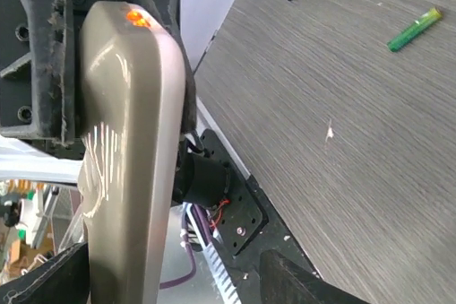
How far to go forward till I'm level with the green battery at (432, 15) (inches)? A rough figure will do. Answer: 9 inches
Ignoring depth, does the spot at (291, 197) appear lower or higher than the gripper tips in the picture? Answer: higher
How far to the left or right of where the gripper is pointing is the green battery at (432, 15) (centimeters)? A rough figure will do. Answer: 21 centimeters to the right
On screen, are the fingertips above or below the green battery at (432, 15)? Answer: below
